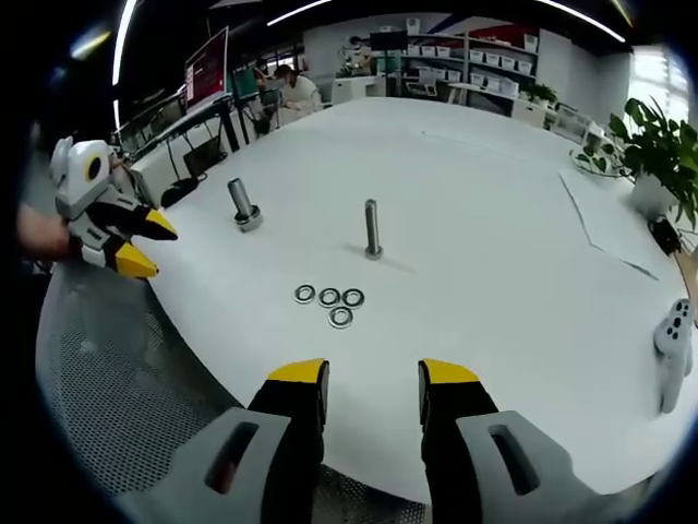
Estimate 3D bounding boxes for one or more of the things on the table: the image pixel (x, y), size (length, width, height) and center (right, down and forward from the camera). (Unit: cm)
1. metal bolt: [373, 251], [1.3, 0.6, 6.0], [2.0, -2.6, 20.2] cm

